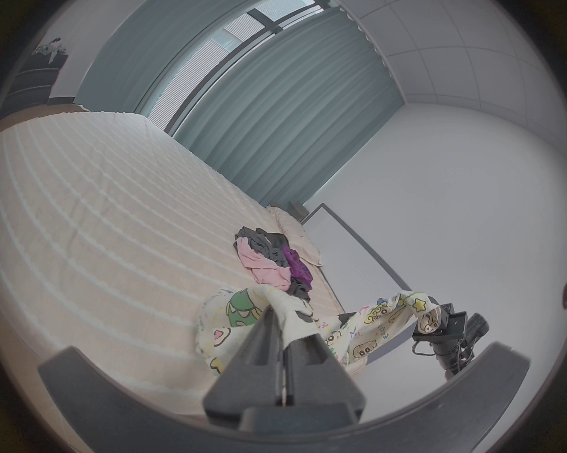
(1) whats closer to the camera the spot at x=271, y=111 or the spot at x=190, y=270
Solution: The spot at x=190, y=270 is closer to the camera.
(2) whats closer to the camera the spot at x=341, y=236 or the spot at x=318, y=160
Solution: The spot at x=341, y=236 is closer to the camera.
(3) whats closer to the camera the spot at x=410, y=158 or the spot at x=252, y=186
Solution: The spot at x=410, y=158 is closer to the camera.
(4) what is distance of the spot at x=174, y=111 to the camera
[metres] No need to be exact.
Solution: Approximately 1.1 m.
